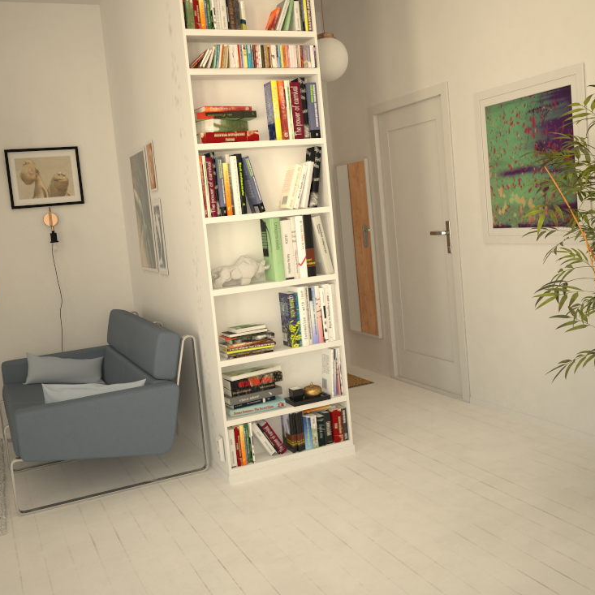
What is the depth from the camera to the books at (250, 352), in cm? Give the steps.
Edges: (219, 353), (273, 350)
Actual size parallel to the image plane: about 27.7 cm
Size in the image = sqrt((273 - 219)^2 + (353 - 350)^2) = 54 px
Focal length: about 720 px
Distance from the camera = focal length * actual size / size in the image = 720 * 27.7 / 54 = 369.3 cm
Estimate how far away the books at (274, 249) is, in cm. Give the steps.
Edges: (270, 218), (275, 281)
Actual size parallel to the image plane: about 33.1 cm
Size in the image = sqrt((275 - 270)^2 + (281 - 218)^2) = 63 px
Distance from the camera = focal length * actual size / size in the image = 720 * 33.1 / 63 = 378.3 cm
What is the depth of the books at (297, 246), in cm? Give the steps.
Edges: (294, 216), (301, 277)
Actual size parallel to the image plane: about 33.0 cm
Size in the image = sqrt((301 - 294)^2 + (277 - 216)^2) = 61 px
Distance from the camera = focal length * actual size / size in the image = 720 * 33.0 / 61 = 389.5 cm
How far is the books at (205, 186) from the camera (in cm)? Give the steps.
Edges: (202, 155), (208, 217)
Actual size parallel to the image plane: about 31.5 cm
Size in the image = sqrt((208 - 202)^2 + (217 - 155)^2) = 62 px
Distance from the camera = focal length * actual size / size in the image = 720 * 31.5 / 62 = 365.8 cm
